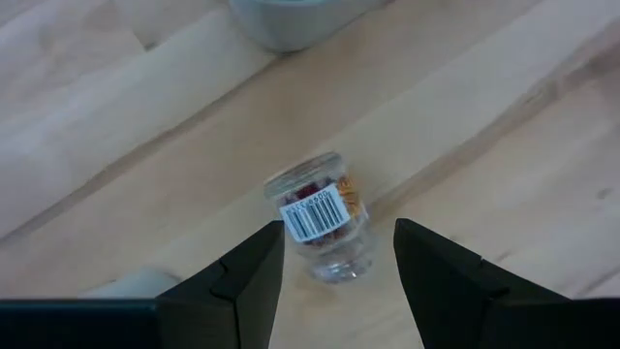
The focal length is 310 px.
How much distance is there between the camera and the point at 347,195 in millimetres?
139

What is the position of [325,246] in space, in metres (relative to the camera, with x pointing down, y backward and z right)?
(0.032, -0.143, 0.006)

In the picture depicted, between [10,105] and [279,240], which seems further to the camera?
[10,105]

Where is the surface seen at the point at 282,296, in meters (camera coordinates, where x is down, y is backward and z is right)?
(0.068, -0.180, -0.018)

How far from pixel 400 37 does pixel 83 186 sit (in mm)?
186

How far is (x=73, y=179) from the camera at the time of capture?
16.1 centimetres

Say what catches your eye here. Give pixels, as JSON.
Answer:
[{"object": "small clear glass jar", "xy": [325, 218]}]

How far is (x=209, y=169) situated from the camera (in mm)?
168

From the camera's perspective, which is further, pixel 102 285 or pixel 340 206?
pixel 102 285

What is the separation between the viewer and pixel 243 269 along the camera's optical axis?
6.9 centimetres

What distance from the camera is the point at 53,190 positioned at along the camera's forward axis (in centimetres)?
16.1

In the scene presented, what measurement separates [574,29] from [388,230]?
0.16 meters

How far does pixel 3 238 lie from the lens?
16.1 cm

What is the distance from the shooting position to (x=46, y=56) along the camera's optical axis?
0.15 metres

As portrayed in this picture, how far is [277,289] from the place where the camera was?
0.302ft

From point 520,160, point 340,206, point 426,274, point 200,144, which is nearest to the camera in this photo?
point 426,274

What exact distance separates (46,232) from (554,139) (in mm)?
291

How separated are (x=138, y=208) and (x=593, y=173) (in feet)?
0.88
